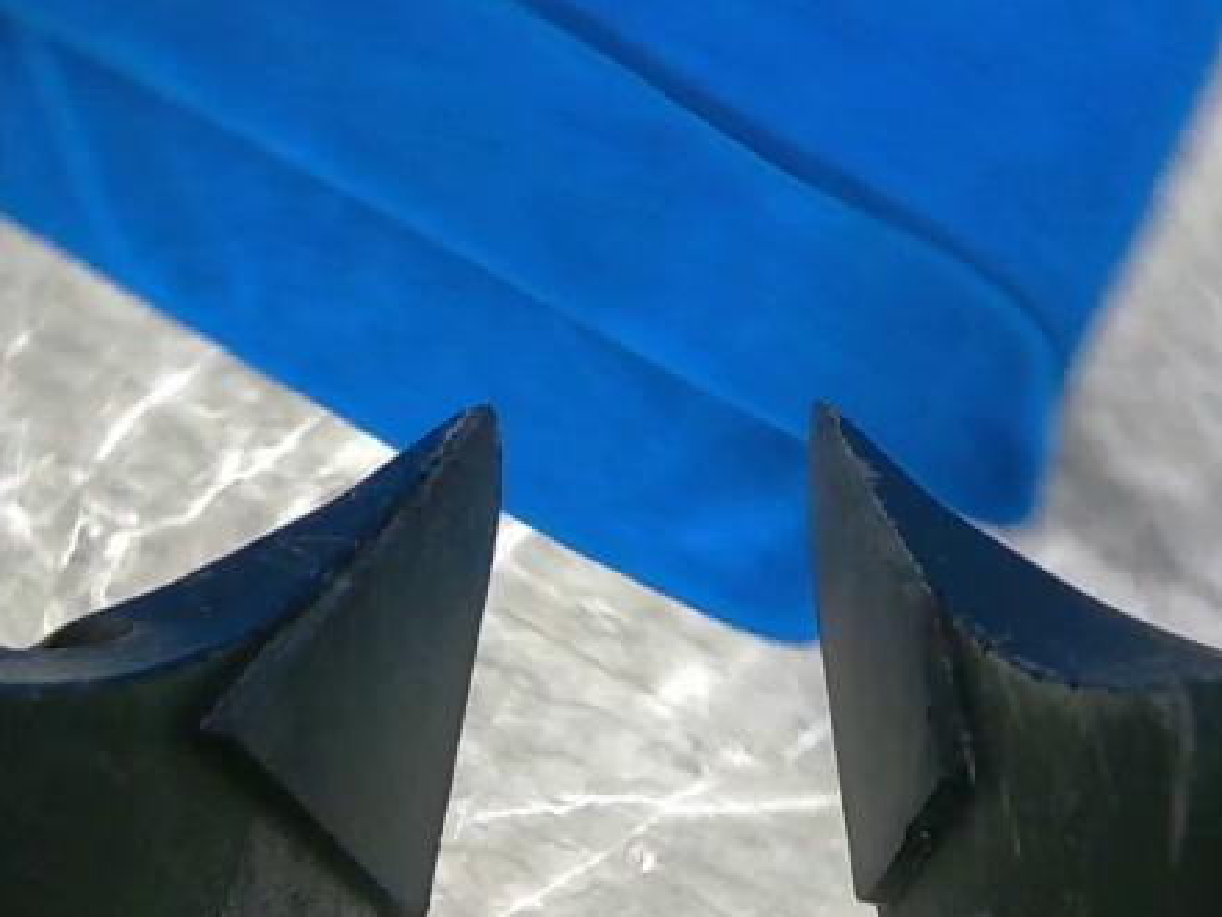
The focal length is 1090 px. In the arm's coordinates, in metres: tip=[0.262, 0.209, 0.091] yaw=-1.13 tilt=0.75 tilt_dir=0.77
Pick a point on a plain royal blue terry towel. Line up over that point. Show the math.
Plain royal blue terry towel: pixel (655, 45)
Where the gripper would land: (773, 331)
Offset right in the picture ≈ -0.024 m
Offset up in the picture ≈ 0.057 m
Picture right, in the arm's axes = (cos(yaw), sin(yaw)) = (cos(-1.13), sin(-1.13)) = (0.427, -0.904)
Picture up, in the arm's axes = (-sin(yaw), cos(yaw)) = (0.904, 0.427)
Move = offset right * picture right + offset up * picture up = -0.024 * (0.427, -0.904) + 0.057 * (0.904, 0.427) = (0.041, 0.046) m
Goal = tip + move = (0.262, 0.209) + (0.041, 0.046) = (0.303, 0.255) m
Distance to move = sqrt(0.041^2 + 0.046^2) = 0.062 m
Lined up before the move (within 0.02 m)? 0.062 >= 0.02, so no
